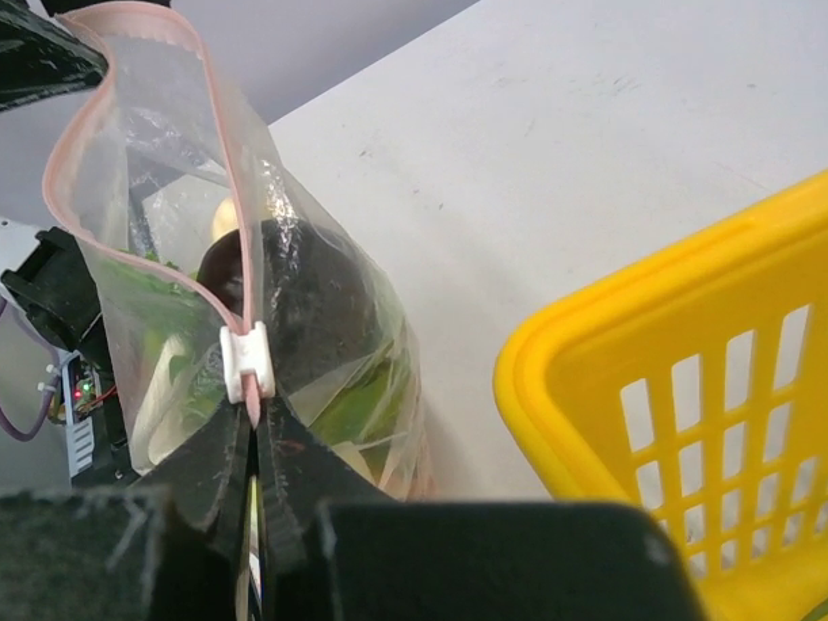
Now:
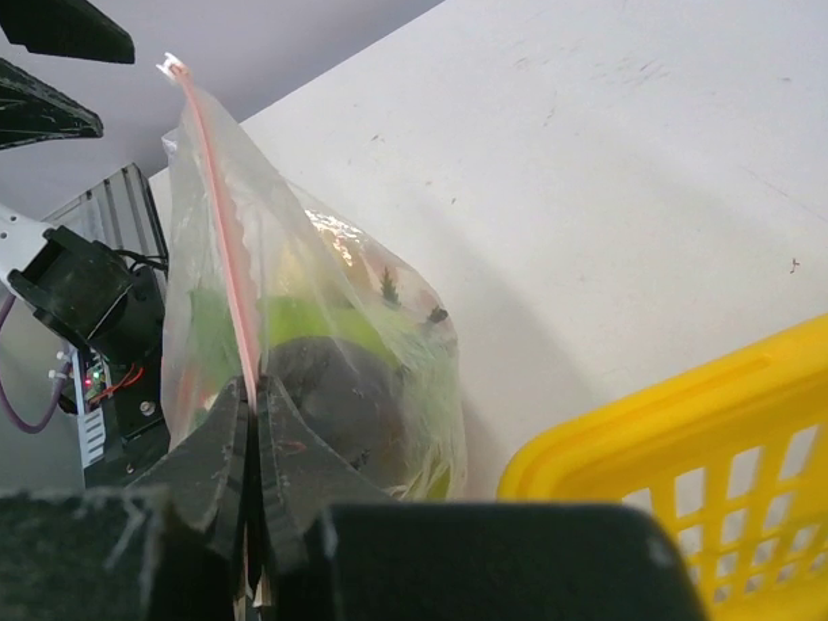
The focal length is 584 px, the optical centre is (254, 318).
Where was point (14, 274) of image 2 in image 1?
[7, 274]
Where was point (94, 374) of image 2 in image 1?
[83, 387]
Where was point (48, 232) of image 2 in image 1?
[40, 234]
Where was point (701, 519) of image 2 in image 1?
[701, 434]
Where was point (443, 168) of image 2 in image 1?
[430, 178]
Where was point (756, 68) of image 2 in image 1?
[722, 77]
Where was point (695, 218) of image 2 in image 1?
[676, 211]
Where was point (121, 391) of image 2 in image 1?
[110, 399]
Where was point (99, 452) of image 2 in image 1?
[87, 460]
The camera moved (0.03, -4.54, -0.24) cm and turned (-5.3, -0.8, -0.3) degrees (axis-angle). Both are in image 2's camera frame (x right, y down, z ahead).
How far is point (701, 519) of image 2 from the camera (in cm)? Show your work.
In image 1: (701, 434)
Lens distortion: too large to triangulate
Depth: about 19.2 cm
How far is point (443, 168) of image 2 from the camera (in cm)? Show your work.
In image 1: (430, 178)
Lens distortion: small
Without the rotation = (430, 178) rotated by (5.3, 0.8, 0.3) degrees = (445, 120)
Shift in y = 120 - 168 = -48 px
Pixels from centre = 120 - 318 = -198 px
Depth = (focal length * move down - pixels from centre * move ahead) / shift = (584 * (-4.54) - (-198) * (-0.24)) / (-48) = (-2651.36 - 47.52) / (-48) = -2698.88 / (-48) = 56.2 cm
